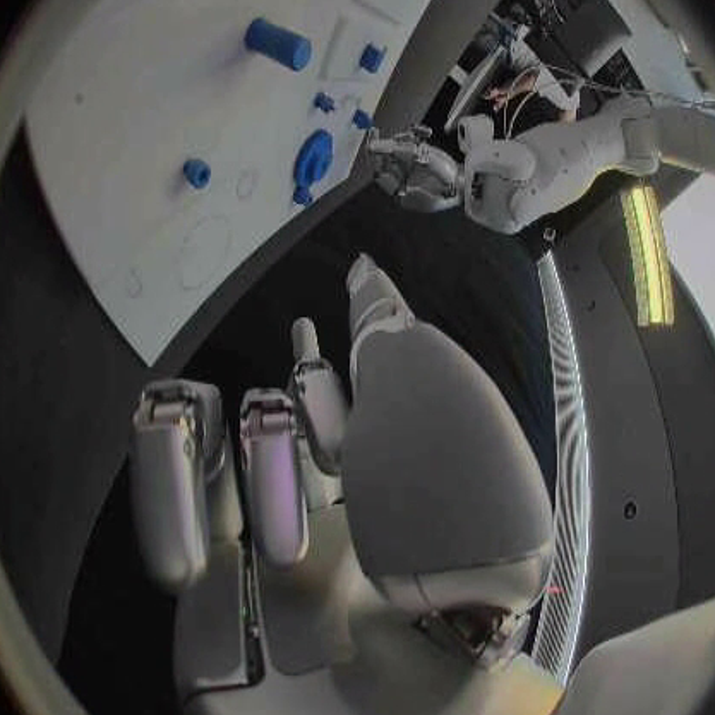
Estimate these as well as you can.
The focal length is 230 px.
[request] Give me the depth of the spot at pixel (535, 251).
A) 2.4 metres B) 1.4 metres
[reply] A
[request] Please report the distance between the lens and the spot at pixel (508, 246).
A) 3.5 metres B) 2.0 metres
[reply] B
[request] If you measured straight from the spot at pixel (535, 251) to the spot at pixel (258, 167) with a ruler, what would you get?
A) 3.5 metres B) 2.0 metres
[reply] A
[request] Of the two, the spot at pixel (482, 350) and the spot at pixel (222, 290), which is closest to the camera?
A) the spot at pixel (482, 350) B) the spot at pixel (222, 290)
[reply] B
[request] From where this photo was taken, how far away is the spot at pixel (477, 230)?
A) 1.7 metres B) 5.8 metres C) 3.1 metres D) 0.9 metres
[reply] A
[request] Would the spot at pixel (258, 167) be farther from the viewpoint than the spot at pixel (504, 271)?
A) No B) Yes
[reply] A
